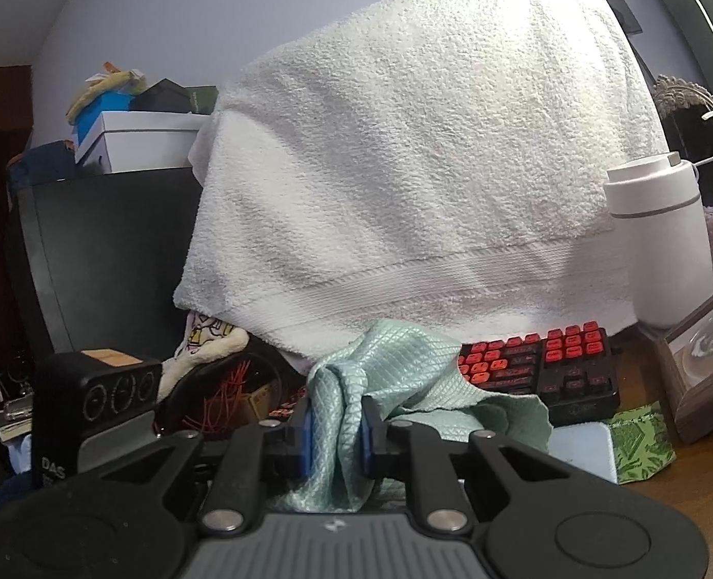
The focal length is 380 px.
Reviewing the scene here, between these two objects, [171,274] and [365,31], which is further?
[171,274]

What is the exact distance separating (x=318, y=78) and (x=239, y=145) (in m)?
0.12

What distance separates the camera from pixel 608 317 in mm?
307

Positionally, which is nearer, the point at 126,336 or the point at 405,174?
the point at 405,174

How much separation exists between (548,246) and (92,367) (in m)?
0.37

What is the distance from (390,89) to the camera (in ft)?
1.15

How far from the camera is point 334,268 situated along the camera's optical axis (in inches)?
15.72

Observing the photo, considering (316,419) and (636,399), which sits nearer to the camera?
(316,419)

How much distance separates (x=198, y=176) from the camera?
0.53 m

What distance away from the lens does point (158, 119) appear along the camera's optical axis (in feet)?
1.69

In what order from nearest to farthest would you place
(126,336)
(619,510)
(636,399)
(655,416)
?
(619,510)
(655,416)
(636,399)
(126,336)

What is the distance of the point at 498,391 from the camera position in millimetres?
264

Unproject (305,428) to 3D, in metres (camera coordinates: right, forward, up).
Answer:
(-0.014, 0.102, -0.039)

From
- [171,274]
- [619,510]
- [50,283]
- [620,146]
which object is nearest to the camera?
[619,510]

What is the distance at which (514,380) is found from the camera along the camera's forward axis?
0.881 feet

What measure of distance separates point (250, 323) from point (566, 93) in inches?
15.91

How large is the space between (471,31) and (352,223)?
24.4 centimetres

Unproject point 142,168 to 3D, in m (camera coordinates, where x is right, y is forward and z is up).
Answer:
(-0.317, 0.491, 0.188)

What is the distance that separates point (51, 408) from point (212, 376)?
0.980 ft

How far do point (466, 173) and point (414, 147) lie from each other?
57mm

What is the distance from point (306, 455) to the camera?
0.09 m

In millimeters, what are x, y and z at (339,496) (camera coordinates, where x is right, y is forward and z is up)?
(-4, 101, -61)

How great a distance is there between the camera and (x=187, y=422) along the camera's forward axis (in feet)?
1.40
